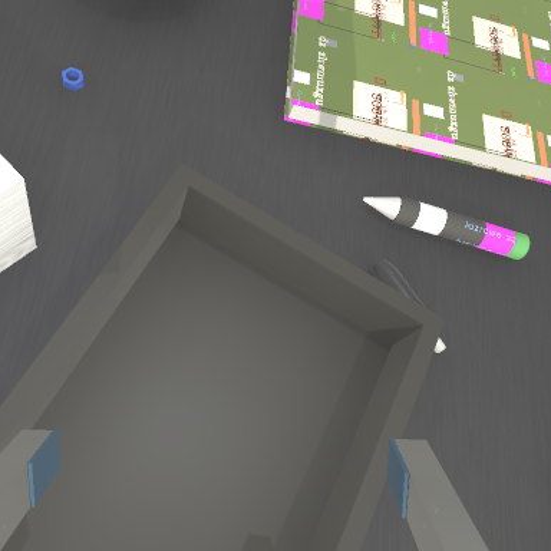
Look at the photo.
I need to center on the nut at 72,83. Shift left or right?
Left.
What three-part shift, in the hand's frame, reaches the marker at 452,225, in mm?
Right 106 mm, up 39 mm, forward 169 mm.
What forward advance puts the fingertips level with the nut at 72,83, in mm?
164 mm.
